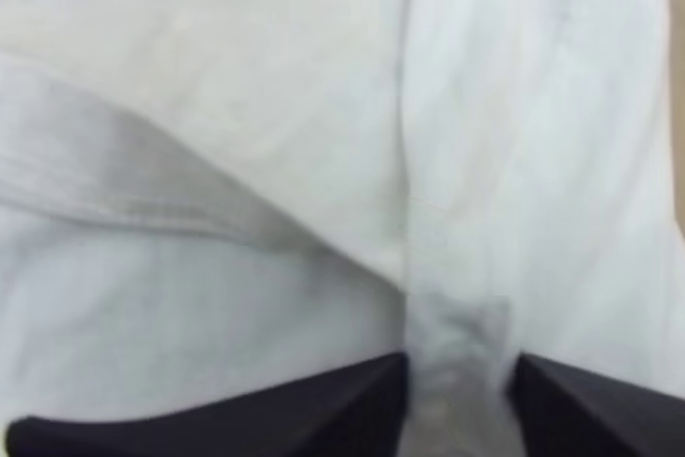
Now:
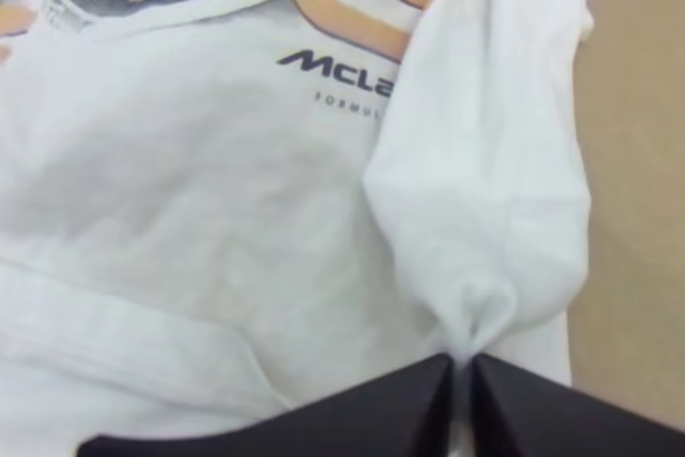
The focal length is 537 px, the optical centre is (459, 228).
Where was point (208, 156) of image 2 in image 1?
out of view
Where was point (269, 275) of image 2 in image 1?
[232, 14]
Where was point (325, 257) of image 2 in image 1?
out of view
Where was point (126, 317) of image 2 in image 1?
[19, 88]
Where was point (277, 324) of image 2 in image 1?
[238, 81]
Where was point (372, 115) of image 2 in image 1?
out of view
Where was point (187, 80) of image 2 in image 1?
out of view
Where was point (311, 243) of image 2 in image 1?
out of view
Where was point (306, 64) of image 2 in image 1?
out of view
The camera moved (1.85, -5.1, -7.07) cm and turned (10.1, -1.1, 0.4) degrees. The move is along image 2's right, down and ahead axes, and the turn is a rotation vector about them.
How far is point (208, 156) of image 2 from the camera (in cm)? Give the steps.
Match in image 1: out of view, so can't triangulate
Depth by eye ≈ 19.1 cm
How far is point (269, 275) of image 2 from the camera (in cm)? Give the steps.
Match in image 1: (232, 14)
Lens distortion: too large to triangulate
Depth by eye ≈ 20.0 cm
